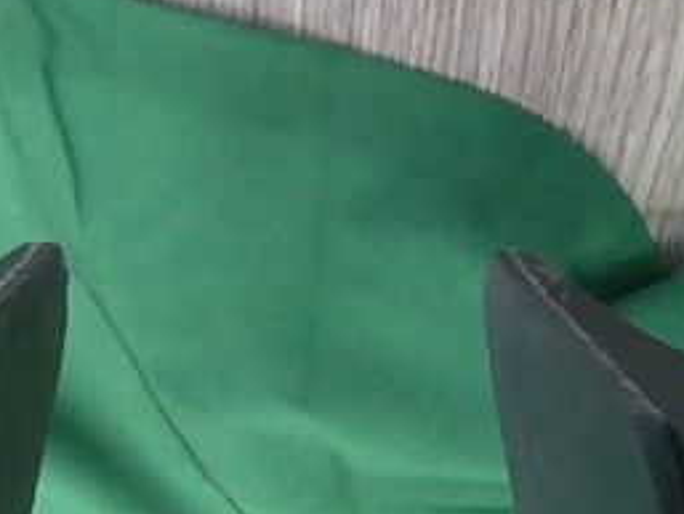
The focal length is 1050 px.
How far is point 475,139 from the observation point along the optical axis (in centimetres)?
19.3

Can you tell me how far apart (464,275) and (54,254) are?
3.36 inches

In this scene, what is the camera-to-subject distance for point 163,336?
24.6cm

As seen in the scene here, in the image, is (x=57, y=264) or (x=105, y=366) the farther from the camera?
(x=105, y=366)

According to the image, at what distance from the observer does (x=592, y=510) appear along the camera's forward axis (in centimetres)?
10.4

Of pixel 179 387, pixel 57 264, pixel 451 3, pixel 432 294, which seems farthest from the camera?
pixel 179 387

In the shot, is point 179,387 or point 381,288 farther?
point 179,387

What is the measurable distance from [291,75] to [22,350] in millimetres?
91

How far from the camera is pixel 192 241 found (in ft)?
0.748

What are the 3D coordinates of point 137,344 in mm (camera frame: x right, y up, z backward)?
(-49, -21, -252)

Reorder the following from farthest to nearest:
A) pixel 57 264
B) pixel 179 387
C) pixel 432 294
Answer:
1. pixel 179 387
2. pixel 432 294
3. pixel 57 264

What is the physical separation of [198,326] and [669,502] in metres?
0.166

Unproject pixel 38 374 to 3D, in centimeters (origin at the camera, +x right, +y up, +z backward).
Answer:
(-3.9, -1.5, -13.4)

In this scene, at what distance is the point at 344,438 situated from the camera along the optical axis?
22.7cm

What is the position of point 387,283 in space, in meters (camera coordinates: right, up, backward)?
(0.009, -0.005, -0.210)

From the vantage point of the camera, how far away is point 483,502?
24.7cm

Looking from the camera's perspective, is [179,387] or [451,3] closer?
[451,3]

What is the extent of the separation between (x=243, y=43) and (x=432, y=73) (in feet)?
0.121

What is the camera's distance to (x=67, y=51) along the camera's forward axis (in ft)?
0.689

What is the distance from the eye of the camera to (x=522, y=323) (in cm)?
13.1

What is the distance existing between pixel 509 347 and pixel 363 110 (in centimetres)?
7.2

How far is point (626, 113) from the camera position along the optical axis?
183 millimetres

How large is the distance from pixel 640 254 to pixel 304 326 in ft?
0.231
